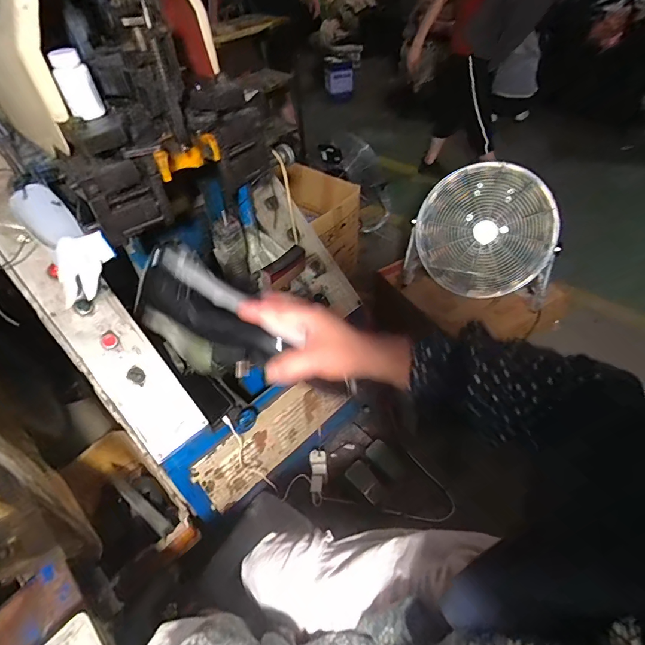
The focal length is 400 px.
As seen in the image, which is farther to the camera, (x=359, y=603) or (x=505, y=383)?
(x=359, y=603)

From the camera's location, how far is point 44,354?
1300 mm

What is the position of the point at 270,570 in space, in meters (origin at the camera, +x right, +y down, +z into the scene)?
(-0.082, 0.393, 0.631)

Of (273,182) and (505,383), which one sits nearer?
(505,383)

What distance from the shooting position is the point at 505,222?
5.067ft

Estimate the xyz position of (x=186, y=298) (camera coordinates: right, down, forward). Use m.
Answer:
(-0.150, -0.026, 0.442)

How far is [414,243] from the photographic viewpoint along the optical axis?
165.8 cm

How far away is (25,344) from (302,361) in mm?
1255

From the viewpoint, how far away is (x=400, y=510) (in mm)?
1335

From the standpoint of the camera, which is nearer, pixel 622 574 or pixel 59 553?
pixel 622 574

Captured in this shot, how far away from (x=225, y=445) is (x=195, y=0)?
0.89 meters

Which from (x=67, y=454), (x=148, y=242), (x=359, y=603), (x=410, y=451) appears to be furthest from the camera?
(x=410, y=451)

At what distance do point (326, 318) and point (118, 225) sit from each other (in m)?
0.47

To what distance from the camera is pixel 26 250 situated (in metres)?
0.78

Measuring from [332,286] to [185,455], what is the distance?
568 millimetres

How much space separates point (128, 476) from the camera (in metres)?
1.12

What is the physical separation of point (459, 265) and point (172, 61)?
1.29 m

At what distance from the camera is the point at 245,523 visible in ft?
3.85

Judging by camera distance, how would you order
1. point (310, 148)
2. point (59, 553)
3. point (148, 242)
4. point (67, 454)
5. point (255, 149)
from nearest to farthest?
point (59, 553), point (255, 149), point (148, 242), point (67, 454), point (310, 148)

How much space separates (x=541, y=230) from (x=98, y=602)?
1.70 m

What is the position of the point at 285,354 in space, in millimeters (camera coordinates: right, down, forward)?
(-40, 34, 422)

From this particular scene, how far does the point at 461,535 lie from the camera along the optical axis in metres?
0.57

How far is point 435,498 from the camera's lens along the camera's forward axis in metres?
1.39
